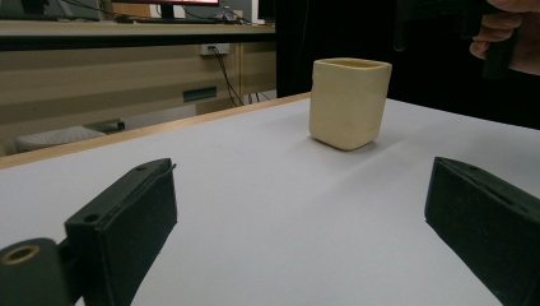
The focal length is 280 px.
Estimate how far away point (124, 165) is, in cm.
31.3
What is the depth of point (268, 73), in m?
1.76
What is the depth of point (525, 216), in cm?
6.0
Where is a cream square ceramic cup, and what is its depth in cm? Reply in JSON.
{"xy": [349, 101], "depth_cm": 33.0}
